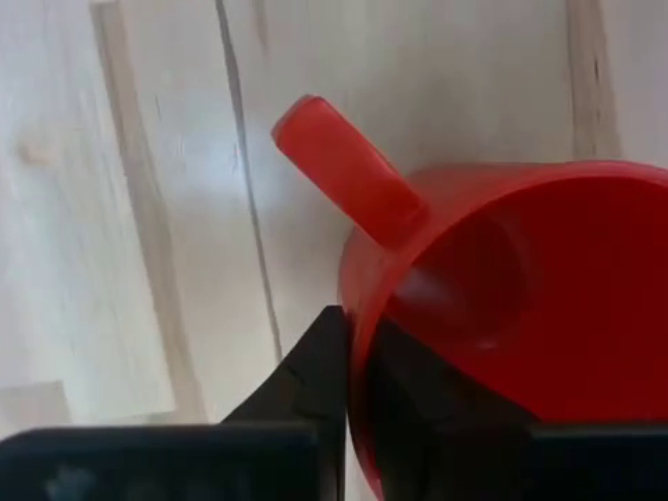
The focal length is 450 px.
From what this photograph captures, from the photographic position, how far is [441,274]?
17.1 centimetres

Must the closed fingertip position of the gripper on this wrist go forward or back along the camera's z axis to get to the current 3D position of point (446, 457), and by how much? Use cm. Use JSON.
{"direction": "back", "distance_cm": 5.1}

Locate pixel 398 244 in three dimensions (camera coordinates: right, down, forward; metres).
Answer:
(0.013, -0.001, 0.091)

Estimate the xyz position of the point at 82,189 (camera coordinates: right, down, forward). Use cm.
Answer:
(-9.5, -2.3, 16.7)

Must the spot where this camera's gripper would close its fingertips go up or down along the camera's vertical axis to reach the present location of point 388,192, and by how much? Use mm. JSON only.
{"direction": "up", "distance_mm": 30}

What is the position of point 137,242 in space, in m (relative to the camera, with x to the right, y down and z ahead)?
(-0.076, -0.003, 0.172)

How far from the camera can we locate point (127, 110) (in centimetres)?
16.3

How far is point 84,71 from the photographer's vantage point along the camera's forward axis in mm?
160

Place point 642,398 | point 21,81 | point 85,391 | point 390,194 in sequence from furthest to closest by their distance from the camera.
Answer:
point 85,391 → point 21,81 → point 642,398 → point 390,194

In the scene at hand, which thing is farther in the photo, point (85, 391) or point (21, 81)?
point (85, 391)

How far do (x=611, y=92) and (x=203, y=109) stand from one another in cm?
15.1

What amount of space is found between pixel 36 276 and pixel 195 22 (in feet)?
0.373

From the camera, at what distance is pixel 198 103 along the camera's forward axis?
0.164 meters

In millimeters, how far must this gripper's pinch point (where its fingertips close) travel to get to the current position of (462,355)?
76

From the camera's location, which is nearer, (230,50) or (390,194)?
(390,194)

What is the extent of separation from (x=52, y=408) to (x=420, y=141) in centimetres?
18.4

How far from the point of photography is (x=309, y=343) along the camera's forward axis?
8.4 centimetres

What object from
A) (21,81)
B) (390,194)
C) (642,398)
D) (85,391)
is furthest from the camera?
(85,391)

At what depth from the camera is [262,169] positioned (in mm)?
169

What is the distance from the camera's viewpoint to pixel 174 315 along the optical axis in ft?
0.584

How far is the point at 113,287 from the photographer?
17.5 centimetres

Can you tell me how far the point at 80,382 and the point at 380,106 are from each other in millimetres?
162

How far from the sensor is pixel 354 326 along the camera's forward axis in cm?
8.9

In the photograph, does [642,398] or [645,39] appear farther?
[645,39]

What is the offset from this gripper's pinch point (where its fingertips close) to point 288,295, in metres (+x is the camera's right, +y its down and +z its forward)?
(-0.025, -0.001, 0.069)

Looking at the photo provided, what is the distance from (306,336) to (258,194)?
94 millimetres

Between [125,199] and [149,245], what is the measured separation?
0.019m
